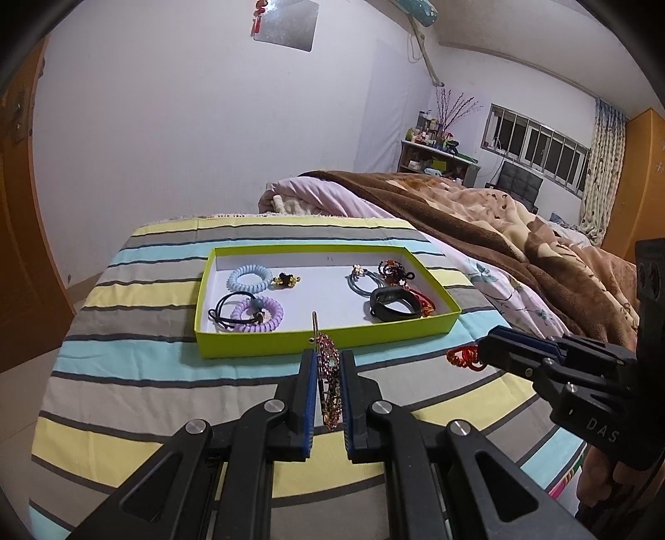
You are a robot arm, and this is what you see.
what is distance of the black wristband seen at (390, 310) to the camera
27.4 centimetres

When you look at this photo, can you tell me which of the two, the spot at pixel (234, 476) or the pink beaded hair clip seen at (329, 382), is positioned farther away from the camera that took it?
the pink beaded hair clip seen at (329, 382)

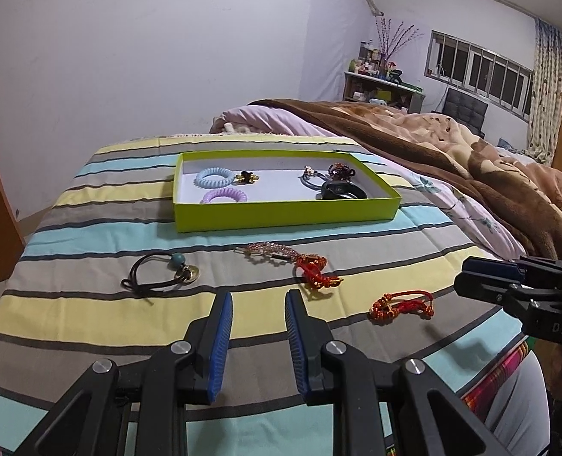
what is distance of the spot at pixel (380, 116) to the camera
109.4 centimetres

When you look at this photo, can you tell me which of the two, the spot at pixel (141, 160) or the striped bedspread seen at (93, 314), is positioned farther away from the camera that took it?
the spot at pixel (141, 160)

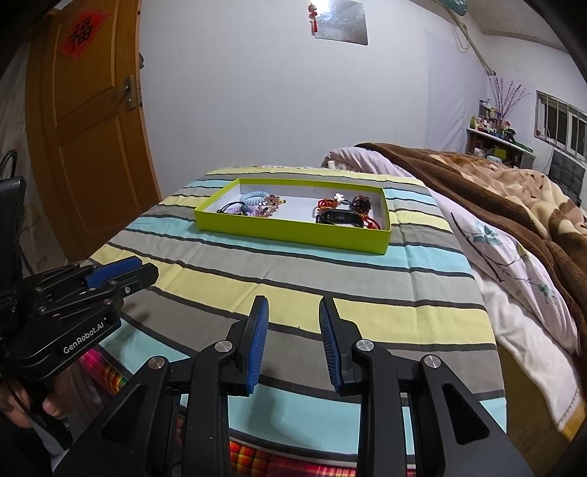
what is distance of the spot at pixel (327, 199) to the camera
36.9 centimetres

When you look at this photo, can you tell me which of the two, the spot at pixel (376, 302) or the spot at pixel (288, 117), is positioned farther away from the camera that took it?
the spot at pixel (288, 117)

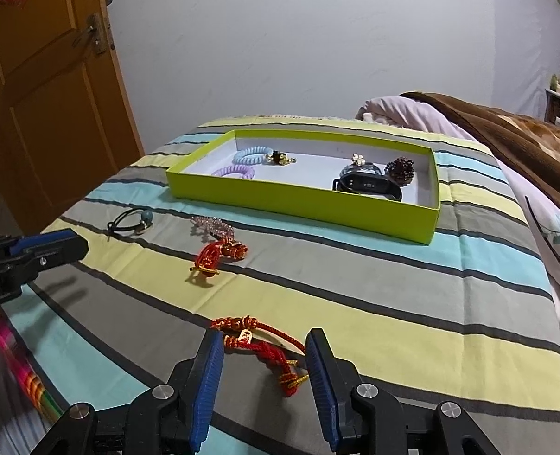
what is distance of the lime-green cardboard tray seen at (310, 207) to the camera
24.7 centimetres

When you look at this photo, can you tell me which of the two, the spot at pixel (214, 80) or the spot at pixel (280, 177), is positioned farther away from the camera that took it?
the spot at pixel (214, 80)

